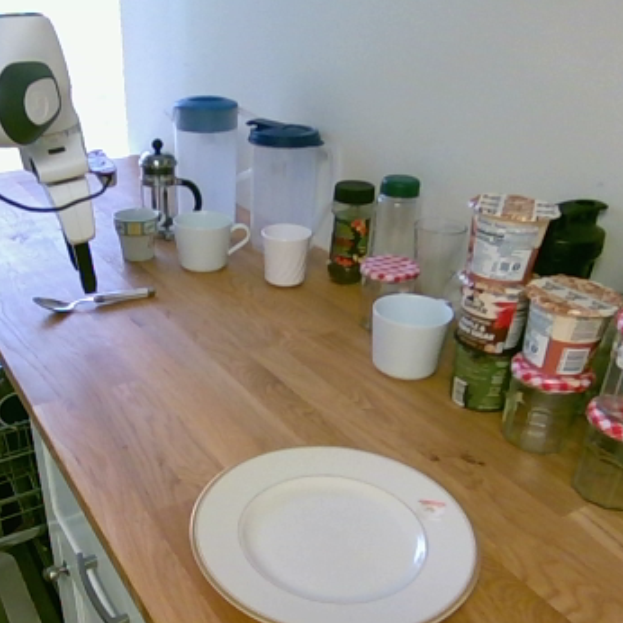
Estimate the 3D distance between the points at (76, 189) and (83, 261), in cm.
11.6
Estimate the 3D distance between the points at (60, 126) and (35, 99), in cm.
8.4
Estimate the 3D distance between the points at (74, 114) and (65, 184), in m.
0.10
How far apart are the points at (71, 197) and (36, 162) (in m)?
0.06
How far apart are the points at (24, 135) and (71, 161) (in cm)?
7.8
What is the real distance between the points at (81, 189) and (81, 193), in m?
0.004
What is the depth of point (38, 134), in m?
0.80
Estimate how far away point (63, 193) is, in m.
0.86
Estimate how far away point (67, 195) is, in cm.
85.9
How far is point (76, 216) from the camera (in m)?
0.87
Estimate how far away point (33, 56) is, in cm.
79.2
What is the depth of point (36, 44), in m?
0.80
